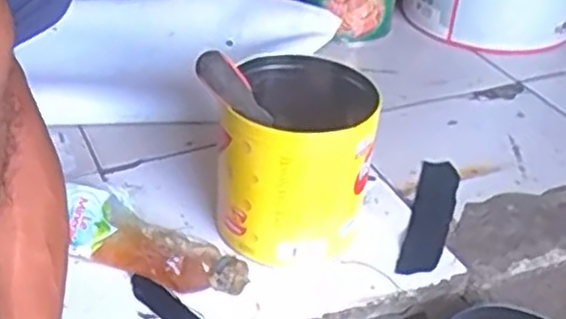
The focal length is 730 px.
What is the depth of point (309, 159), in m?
0.656
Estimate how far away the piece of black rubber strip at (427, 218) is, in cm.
79.2
